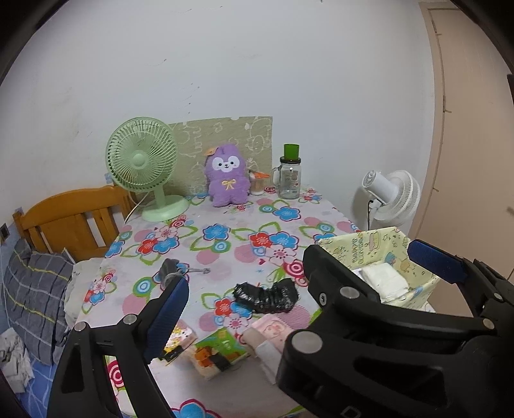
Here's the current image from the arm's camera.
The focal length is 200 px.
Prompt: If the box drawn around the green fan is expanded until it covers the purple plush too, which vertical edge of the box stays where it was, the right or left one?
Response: left

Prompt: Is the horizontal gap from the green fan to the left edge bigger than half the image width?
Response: no

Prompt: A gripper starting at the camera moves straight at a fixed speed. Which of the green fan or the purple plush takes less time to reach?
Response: the green fan

